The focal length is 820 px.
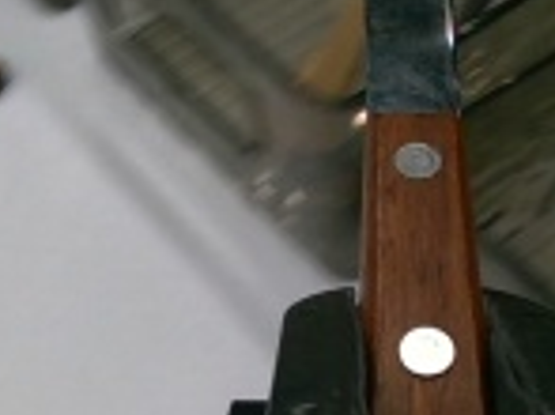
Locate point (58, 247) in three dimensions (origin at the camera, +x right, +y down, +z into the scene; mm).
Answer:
(-71, 14, 273)

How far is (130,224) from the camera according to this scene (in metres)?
0.276

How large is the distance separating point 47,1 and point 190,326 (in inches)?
6.57

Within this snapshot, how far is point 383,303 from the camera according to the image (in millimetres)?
90

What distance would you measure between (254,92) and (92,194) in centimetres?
9.1

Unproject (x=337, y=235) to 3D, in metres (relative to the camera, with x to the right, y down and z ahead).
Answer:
(0.018, 0.008, 0.237)

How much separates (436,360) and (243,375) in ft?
0.513

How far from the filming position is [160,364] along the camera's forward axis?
0.790 ft

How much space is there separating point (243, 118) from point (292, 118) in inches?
1.30

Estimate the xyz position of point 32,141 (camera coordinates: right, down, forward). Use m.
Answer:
(-0.088, -0.023, 0.305)

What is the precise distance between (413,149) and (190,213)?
171 millimetres

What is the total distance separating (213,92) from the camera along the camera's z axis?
253 mm

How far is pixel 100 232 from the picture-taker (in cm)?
27.5

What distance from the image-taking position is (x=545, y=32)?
230 millimetres

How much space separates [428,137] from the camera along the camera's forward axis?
0.370 ft

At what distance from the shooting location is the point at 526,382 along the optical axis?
0.075m

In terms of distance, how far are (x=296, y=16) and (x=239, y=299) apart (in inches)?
5.18

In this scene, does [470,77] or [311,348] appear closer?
[311,348]

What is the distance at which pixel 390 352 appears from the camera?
8.6cm
